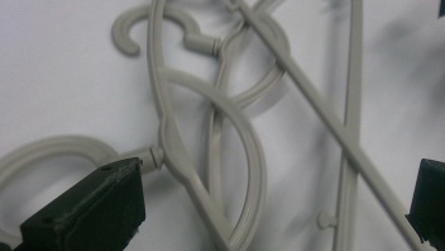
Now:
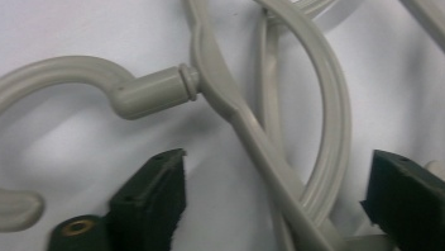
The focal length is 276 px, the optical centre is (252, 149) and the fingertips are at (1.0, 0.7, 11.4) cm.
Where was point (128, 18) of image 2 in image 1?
[110, 101]
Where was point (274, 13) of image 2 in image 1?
[218, 106]
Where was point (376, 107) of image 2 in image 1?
[293, 169]
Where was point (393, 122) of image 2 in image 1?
[306, 180]
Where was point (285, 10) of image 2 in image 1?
[224, 104]
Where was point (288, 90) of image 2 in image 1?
[228, 159]
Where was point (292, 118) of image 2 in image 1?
[231, 179]
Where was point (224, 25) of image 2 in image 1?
[184, 108]
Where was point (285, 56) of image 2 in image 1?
[227, 133]
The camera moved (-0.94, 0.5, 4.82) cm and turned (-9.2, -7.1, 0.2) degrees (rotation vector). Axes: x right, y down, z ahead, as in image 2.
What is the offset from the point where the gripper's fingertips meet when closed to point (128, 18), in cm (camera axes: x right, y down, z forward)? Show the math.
Same point in image 1: (110, 101)
Lens distortion: small
Without the rotation = (110, 101) rotated by (9.2, 7.1, -0.2) degrees = (146, 58)
Parallax in y = 58 - 18 = 40 px
Pixels from centre = 58 - 149 = -91 px
Depth = (focal length * move down - pixels from centre * move ahead) / parallax = (276 * 0.5 - (-91) * 4.82) / 40 = (138 - (-438.62)) / 40 = 576.62 / 40 = 14.4 cm
Right of the camera = (x - centre x) * depth / focal length = (128 - 252) * 14.4 / 276 = -6.5 cm
Down from the camera = (y - centre y) * depth / focal length = (18 - 149) * 14.4 / 276 = -6.8 cm
Offset = (right, down, depth) - fingertips = (-6.5, -6.8, 14.4) - (1.0, 0.7, 11.4) = (-7.5, -7.5, 3.0) cm
Would closing now pinch that exact spot? no
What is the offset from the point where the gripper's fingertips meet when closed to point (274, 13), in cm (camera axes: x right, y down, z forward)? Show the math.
Same point in image 1: (218, 106)
Lens distortion: small
Without the rotation = (218, 106) rotated by (9.2, 7.1, -0.2) degrees = (252, 60)
Parallax in y = 60 - 13 = 47 px
Pixels from centre = 60 - 149 = -89 px
Depth = (focal length * move down - pixels from centre * move ahead) / parallax = (276 * 0.5 - (-89) * 4.82) / 47 = (138 - (-428.98)) / 47 = 566.98 / 47 = 12.1 cm
Right of the camera = (x - centre x) * depth / focal length = (274 - 252) * 12.1 / 276 = 1.0 cm
Down from the camera = (y - centre y) * depth / focal length = (13 - 149) * 12.1 / 276 = -6.0 cm
Offset = (right, down, depth) - fingertips = (1.0, -6.0, 12.1) - (1.0, 0.7, 11.4) = (0.0, -6.7, 0.7) cm
Would closing now pinch that exact spot? no
